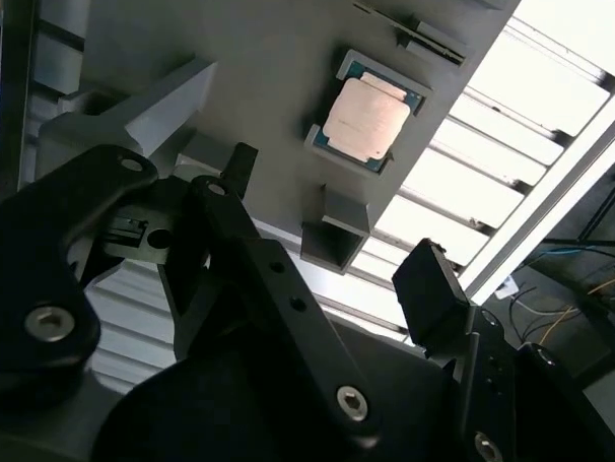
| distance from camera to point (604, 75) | 0.24 m |
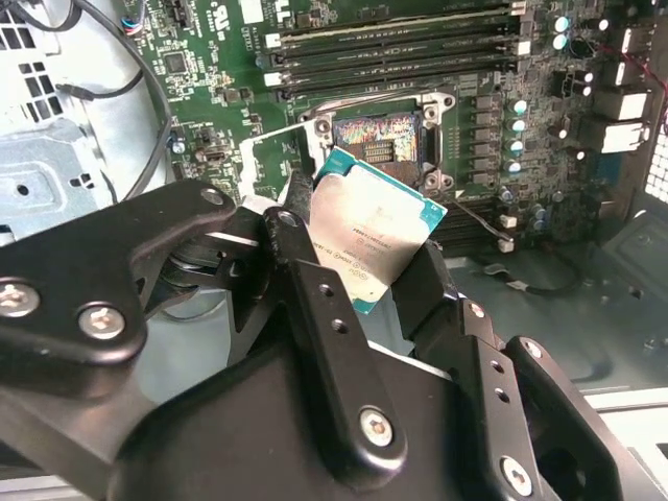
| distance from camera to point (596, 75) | 0.26 m |
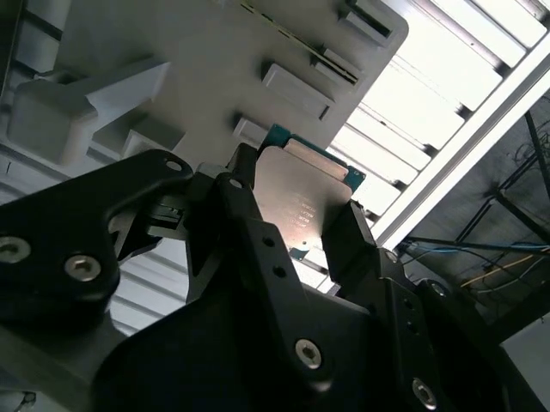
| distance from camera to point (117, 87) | 0.18 m |
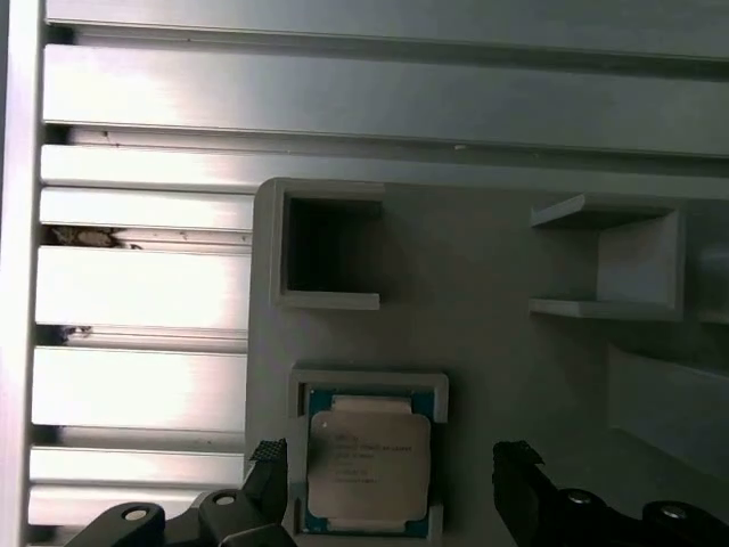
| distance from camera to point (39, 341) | 0.18 m |
